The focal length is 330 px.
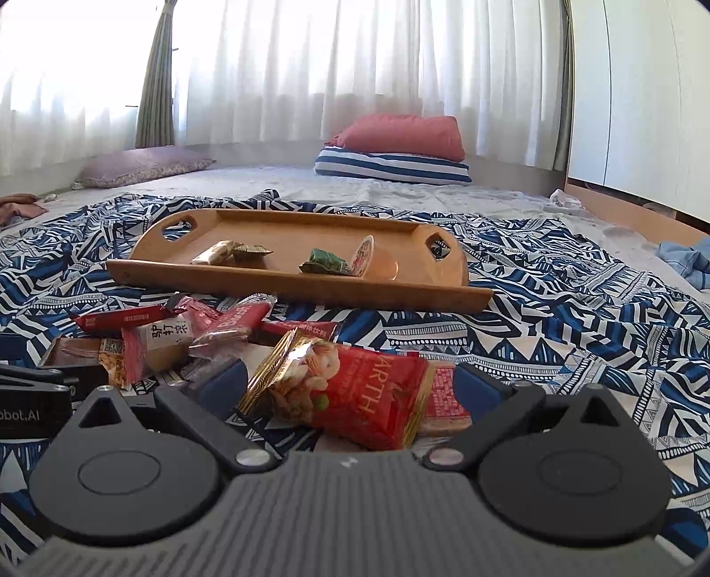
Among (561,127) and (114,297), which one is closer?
(114,297)

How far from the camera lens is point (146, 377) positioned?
0.551 ft

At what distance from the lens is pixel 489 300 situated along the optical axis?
27.5 cm

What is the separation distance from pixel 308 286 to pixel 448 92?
1612mm

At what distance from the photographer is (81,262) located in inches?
11.71

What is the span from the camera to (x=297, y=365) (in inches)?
5.74

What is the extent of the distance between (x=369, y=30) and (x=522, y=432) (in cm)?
185.5

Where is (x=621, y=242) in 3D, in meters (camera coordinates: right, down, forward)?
(0.677, -0.102, 0.622)

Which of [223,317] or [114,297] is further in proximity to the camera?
[114,297]

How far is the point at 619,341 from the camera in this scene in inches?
9.01

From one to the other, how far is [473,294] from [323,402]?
0.598 ft

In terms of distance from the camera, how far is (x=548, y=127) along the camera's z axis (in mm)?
1407

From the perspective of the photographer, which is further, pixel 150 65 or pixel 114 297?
pixel 150 65

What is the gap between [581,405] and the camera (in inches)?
2.58

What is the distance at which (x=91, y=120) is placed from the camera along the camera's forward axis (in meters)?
1.073

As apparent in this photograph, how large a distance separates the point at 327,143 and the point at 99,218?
1.076m

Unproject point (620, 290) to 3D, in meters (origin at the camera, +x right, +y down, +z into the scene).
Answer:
(0.377, 0.011, 0.351)

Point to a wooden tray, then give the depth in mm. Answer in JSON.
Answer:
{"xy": [284, 229], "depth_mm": 465}
